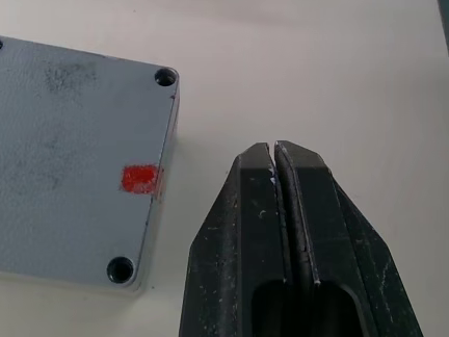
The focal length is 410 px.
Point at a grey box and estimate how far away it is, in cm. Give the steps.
Position in the image: (37, 178)
Edges: (17, 273), (58, 48)
Apparent size = √((58 - 17)² + (273 - 48)²) = 229 px
Actual size ≈ 7.6 cm
Distance = focal length × actual size / apparent size = 410 × 7.6 / 229 = 13.6 cm
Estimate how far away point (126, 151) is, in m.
0.132
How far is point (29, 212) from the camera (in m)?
0.119
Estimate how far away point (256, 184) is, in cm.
7.4
